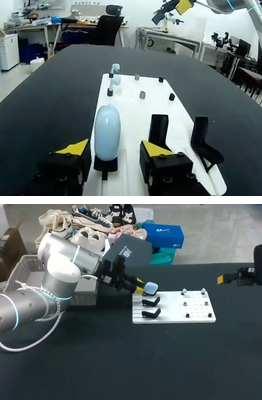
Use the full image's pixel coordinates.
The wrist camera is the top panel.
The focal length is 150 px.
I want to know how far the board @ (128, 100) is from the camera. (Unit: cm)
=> 26 cm
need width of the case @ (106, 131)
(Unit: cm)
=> 2 cm
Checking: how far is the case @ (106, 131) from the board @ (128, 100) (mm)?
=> 144 mm
